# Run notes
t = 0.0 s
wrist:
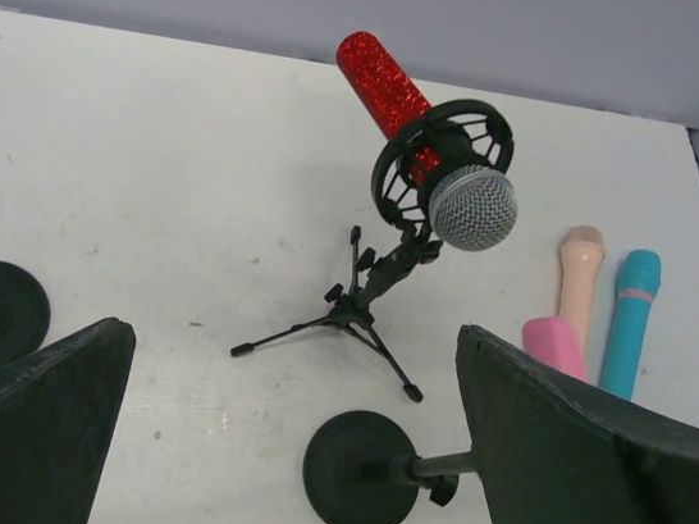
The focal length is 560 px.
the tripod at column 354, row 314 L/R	right
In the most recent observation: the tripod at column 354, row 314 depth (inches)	20.6
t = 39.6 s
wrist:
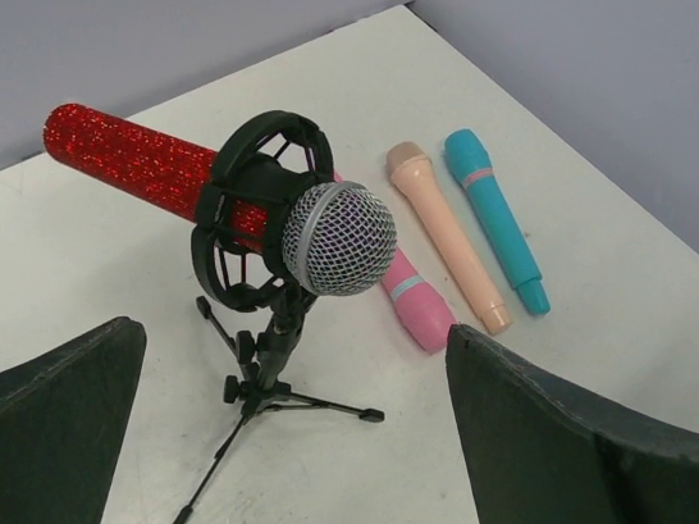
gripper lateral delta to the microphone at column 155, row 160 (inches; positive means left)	3.1
